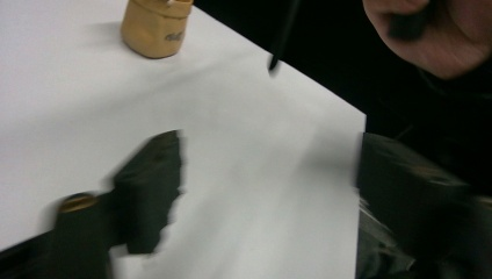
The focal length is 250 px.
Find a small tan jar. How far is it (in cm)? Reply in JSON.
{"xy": [156, 27], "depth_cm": 31.4}
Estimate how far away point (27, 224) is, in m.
0.153
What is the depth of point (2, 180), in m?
0.165
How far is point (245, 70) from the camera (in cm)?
43.1
